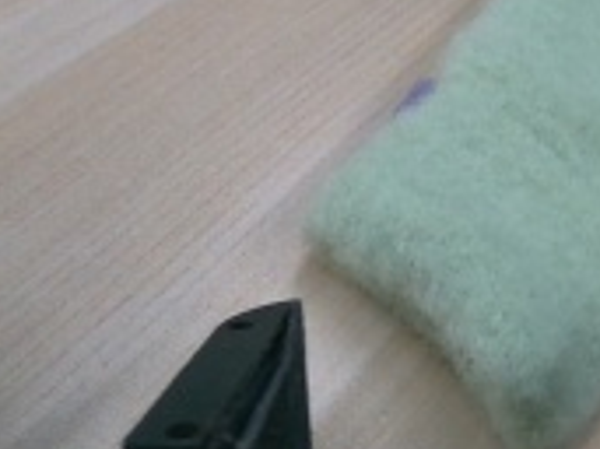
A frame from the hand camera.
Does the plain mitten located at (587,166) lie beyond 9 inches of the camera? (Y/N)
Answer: N
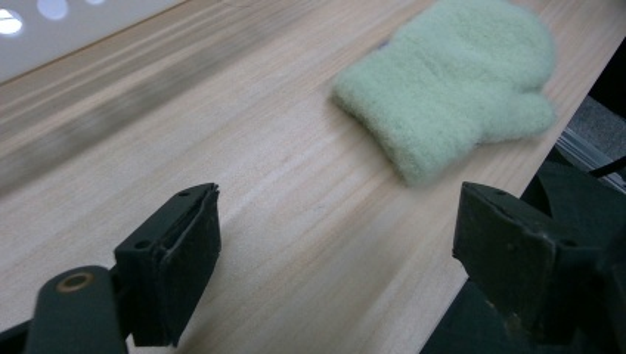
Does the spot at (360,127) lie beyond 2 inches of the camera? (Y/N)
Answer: Y
